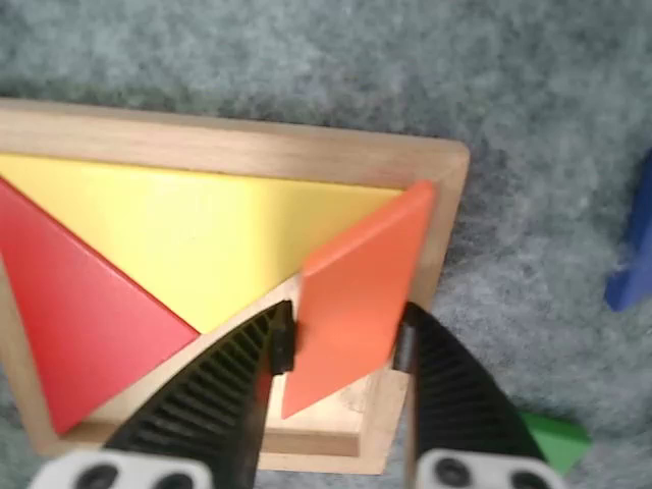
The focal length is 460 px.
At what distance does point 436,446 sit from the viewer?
78 mm

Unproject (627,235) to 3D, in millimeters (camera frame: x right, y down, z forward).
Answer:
(77, -2, 122)

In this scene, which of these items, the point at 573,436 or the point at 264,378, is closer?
the point at 264,378

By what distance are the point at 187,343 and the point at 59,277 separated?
0.036m

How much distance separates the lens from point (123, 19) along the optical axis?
9.7cm

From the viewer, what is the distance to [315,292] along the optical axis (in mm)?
110

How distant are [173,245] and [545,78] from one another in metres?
0.095

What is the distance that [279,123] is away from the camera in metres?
0.103

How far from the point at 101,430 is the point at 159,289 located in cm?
7.0

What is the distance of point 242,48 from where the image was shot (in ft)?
0.328

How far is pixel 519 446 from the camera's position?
7.8 cm

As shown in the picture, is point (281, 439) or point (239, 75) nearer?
point (239, 75)

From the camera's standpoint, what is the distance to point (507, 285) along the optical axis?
13.2 centimetres

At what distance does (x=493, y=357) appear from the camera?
0.147 meters

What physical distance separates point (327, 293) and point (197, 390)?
0.121 feet

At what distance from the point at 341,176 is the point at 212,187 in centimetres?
3.0

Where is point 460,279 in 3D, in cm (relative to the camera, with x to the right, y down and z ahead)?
(3.5, 1.0, 13.1)

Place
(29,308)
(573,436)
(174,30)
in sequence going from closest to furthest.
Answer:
(174,30), (29,308), (573,436)

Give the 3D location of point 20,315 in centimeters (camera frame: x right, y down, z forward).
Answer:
(-8.5, 1.9, 12.4)

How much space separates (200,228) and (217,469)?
57 millimetres

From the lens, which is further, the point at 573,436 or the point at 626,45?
the point at 573,436

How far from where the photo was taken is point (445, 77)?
0.103m

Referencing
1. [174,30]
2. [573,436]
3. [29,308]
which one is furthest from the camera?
[573,436]
